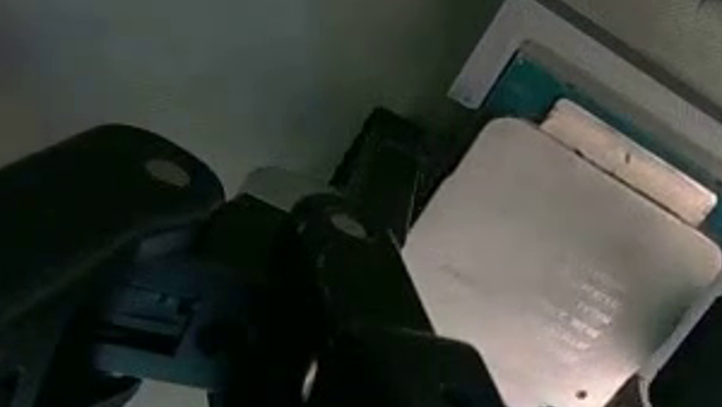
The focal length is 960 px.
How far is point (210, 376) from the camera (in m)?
0.11
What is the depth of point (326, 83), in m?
0.15
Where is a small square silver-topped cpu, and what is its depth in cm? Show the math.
Position in the image: (542, 263)
Edge pixels: (437, 195), (652, 354)
Span in pixels = sqrt((652 - 437)**2 + (354 - 195)**2) = 267 px
Real span ~ 4.2 cm
Distance from the camera = focal length * real span / span in pixels = 960 * 4.2 / 267 = 15.1 cm
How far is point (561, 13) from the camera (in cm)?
13.9
